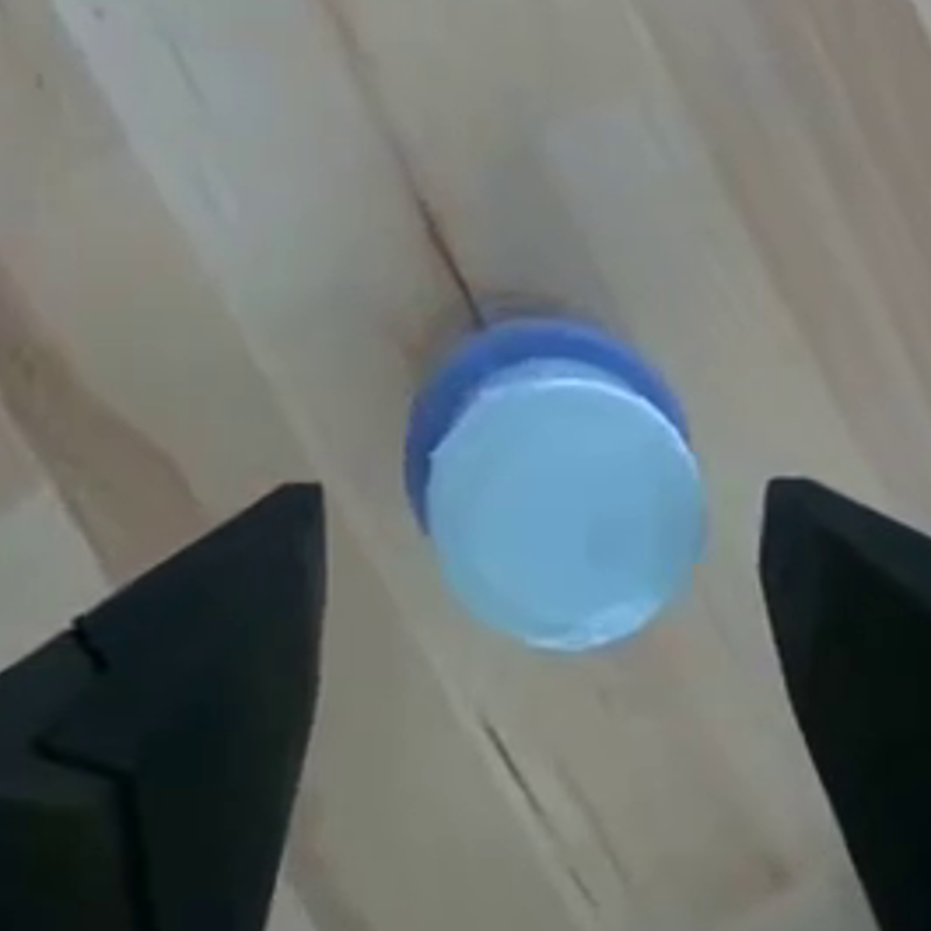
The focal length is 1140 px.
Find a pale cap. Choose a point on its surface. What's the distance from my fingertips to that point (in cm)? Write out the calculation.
Where the fingertips would meet: at (567, 536), depth ~ 10.9 cm
Pale cap: at (551, 502), depth ~ 11.1 cm
Ahead = object depth - fingertip depth = 11.1 - 10.9 = 0.2 cm
Right of the fingertips ~ -0.1 cm
Down from the fingertips ~ -0.3 cm
Distance = sqrt(ahead**2 + right**2 + down**2) = sqrt(0.2**2 + (-0.1)**2 + (-0.3)**2) = 0.4 cm
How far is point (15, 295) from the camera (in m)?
0.194
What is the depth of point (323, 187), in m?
0.191
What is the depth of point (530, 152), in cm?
19.0
